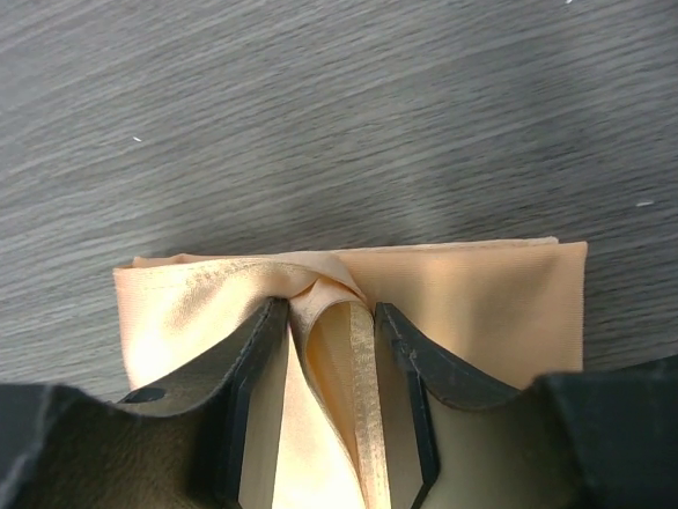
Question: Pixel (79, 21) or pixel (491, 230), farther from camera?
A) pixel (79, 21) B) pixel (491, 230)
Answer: A

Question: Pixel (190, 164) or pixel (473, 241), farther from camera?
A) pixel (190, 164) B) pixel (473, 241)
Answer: A

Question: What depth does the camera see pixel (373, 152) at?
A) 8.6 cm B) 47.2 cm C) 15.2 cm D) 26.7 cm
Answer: C

